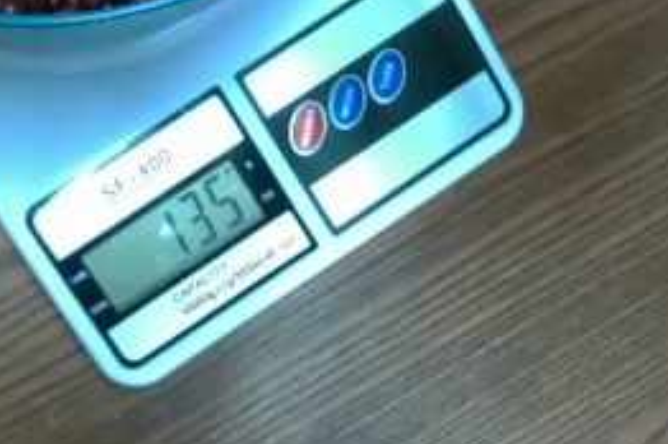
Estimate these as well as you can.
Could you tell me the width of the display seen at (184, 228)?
0.8in
